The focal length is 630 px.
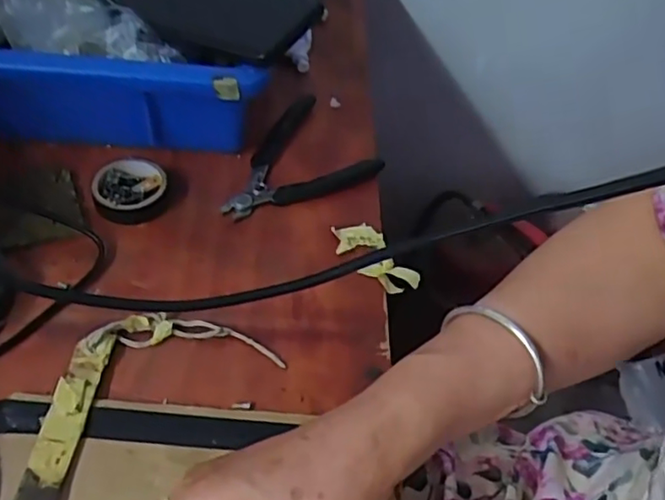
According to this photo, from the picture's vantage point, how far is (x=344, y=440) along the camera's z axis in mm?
241

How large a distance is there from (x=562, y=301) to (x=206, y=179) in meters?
0.25

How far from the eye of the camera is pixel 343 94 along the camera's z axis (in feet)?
1.68

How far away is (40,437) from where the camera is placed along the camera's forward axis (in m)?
0.30

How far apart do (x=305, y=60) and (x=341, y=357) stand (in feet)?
0.90

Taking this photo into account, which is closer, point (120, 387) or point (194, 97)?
point (120, 387)

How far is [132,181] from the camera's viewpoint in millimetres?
417

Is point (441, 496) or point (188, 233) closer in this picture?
point (441, 496)

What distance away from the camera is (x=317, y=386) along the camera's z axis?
34.2 centimetres

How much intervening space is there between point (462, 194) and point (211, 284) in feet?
1.90

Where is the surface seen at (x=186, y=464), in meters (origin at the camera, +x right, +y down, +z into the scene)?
(-0.071, 0.104, 0.302)

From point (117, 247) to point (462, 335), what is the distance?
221mm

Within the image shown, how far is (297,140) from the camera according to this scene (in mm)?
463

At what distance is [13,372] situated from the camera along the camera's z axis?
33.1 centimetres

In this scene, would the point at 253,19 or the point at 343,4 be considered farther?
the point at 343,4

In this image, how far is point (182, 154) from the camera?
0.45 metres

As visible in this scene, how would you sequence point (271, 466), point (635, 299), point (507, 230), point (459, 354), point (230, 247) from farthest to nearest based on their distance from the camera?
point (507, 230) > point (230, 247) > point (635, 299) > point (459, 354) > point (271, 466)

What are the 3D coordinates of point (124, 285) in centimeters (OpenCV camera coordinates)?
(-12.5, 2.2, 37.6)

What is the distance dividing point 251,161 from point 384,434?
0.25 m

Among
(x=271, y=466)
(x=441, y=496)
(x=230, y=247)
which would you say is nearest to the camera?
(x=271, y=466)

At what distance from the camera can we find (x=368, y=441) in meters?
0.24

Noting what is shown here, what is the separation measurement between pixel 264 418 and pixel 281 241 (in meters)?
0.12

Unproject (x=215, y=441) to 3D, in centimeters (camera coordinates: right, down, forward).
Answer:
(-5.8, 9.5, 31.0)
